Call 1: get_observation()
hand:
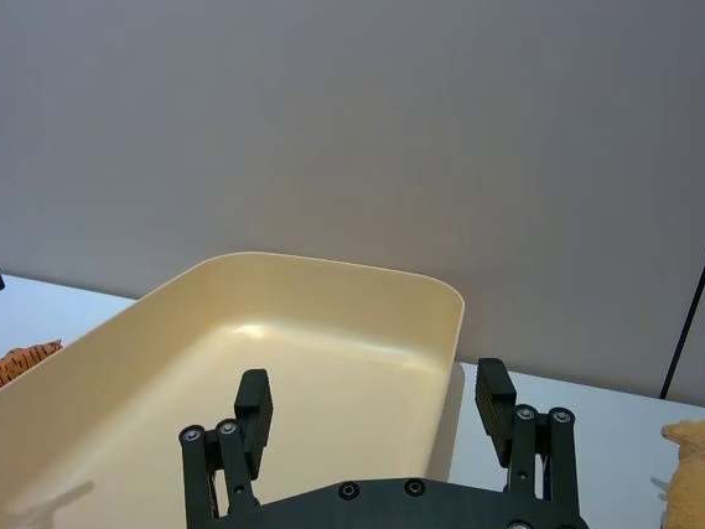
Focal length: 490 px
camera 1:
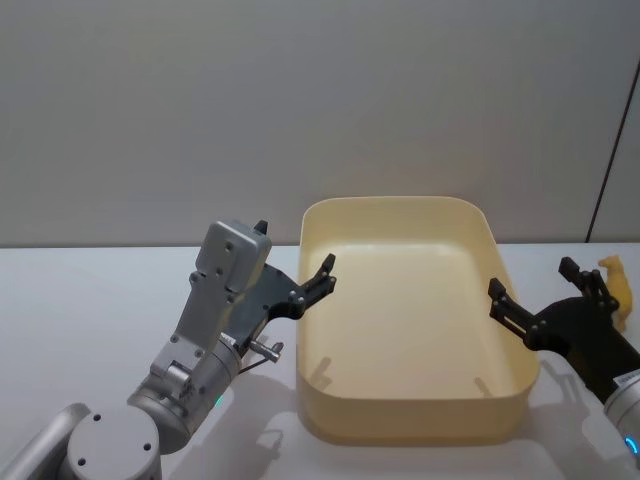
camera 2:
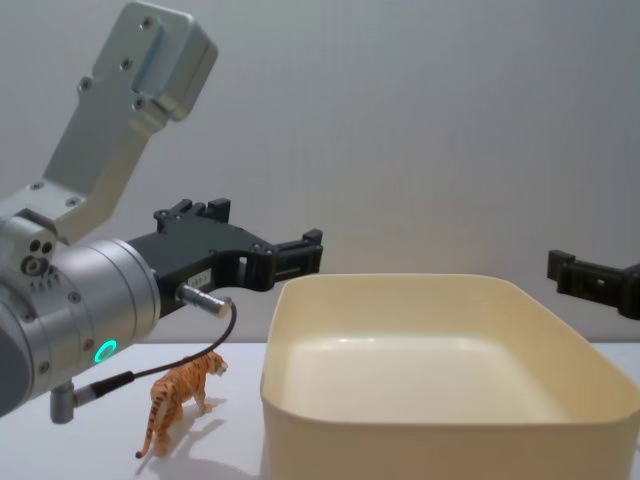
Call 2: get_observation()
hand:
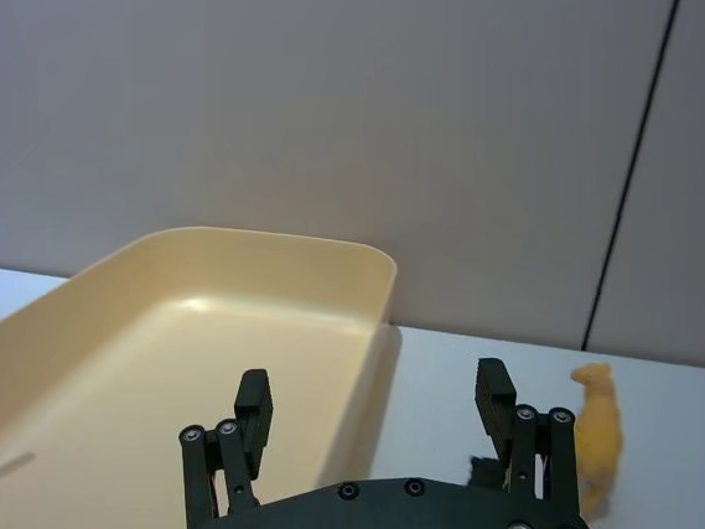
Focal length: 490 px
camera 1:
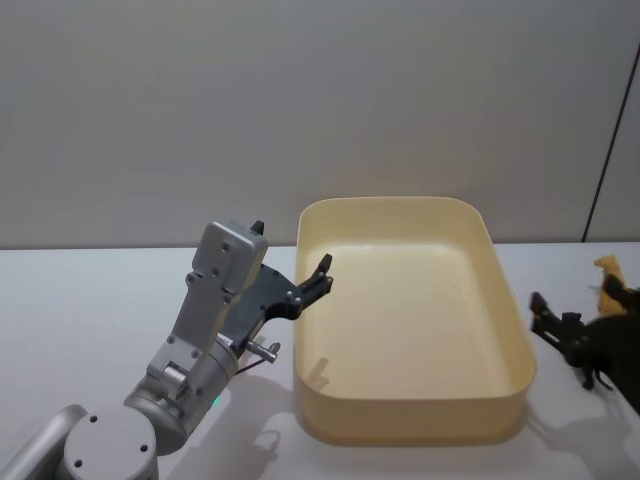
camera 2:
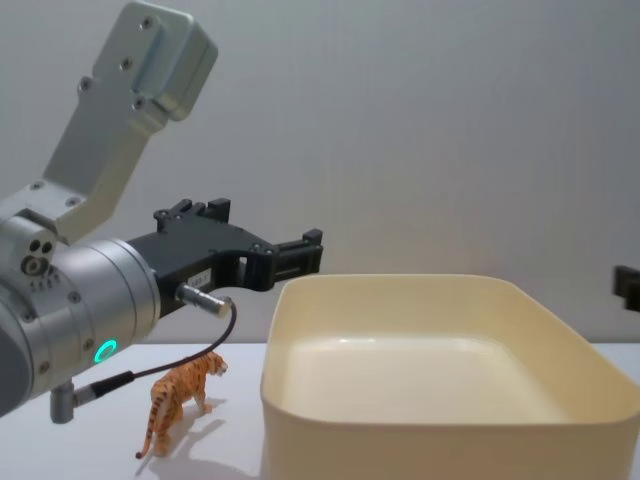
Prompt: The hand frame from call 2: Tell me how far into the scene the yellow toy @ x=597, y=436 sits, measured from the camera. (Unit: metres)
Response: 0.285 m

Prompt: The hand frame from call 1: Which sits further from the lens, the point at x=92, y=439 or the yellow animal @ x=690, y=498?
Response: the point at x=92, y=439

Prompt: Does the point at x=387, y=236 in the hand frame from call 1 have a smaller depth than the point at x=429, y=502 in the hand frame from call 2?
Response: nope

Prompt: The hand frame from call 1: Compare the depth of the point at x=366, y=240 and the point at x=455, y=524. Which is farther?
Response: the point at x=366, y=240

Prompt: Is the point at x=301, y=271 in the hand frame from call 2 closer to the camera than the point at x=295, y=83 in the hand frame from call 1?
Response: nope

